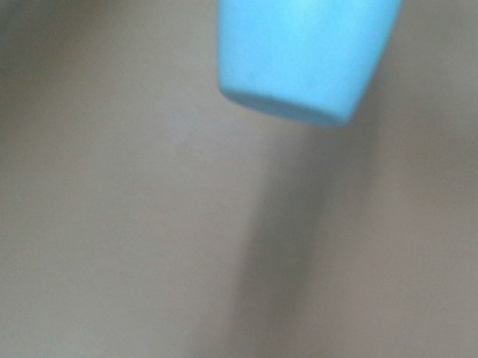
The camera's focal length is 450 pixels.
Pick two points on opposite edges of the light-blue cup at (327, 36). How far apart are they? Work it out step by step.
Real span ~ 7.7 cm
Endpoints: (218, 36), (387, 36)
Apparent span = 387 - 218 = 169 px
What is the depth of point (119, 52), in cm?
59.5
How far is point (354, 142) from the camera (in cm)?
65.5
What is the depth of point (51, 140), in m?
0.512
